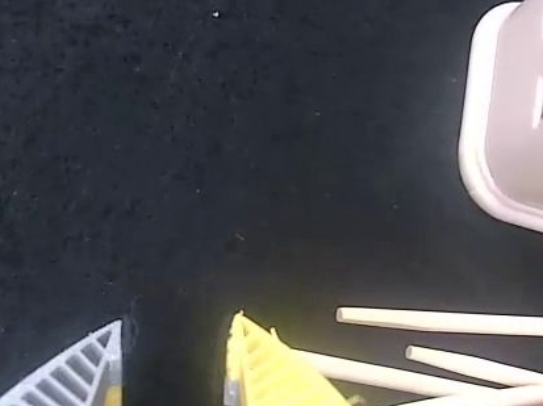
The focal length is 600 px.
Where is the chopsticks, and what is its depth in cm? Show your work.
Location: (470, 368)
Endpoints: (406, 350), (537, 383)
Size in pixels = √((537 − 406)² + (383 − 350)²) = 135 px
Real size ≈ 3.9 cm
Distance = focal length × real size ÷ size in pixels = 600 × 3.9 ÷ 135 = 17.3 cm
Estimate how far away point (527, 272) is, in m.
0.175
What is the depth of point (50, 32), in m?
0.159
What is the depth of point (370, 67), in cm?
17.6
